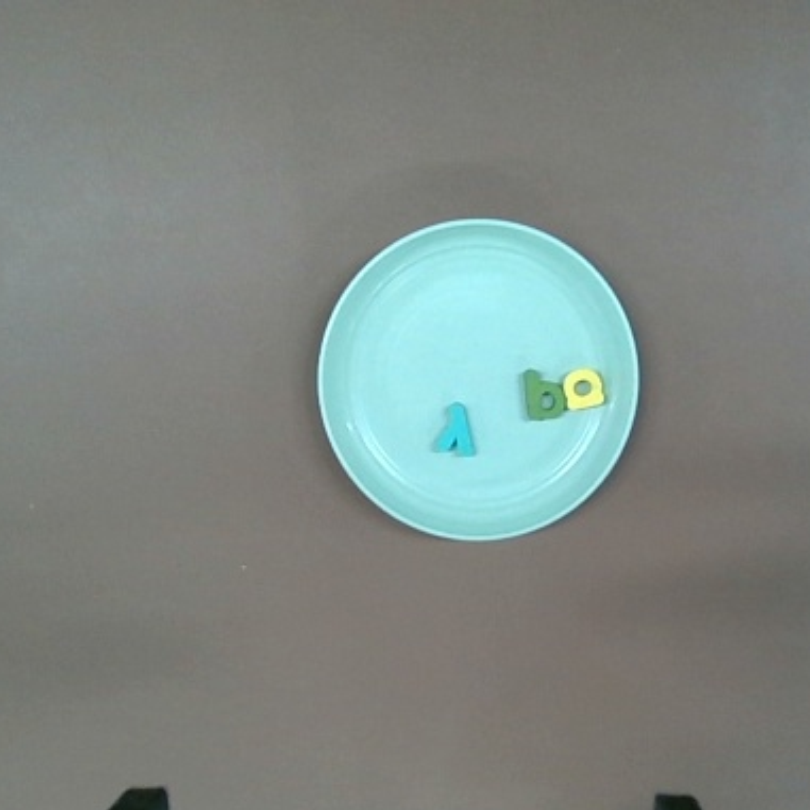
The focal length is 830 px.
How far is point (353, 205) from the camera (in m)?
0.505
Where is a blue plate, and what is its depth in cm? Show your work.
Position in the image: (475, 302)
Opposite edges: (319, 379), (638, 379)
Size in pixels = 638 − 319 = 319 px
Actual size ≈ 19.7 cm
Distance from the camera = focal length × actual size / size in pixels = 830 × 19.7 / 319 = 51.3 cm
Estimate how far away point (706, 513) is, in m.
0.553
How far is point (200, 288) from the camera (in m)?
0.518
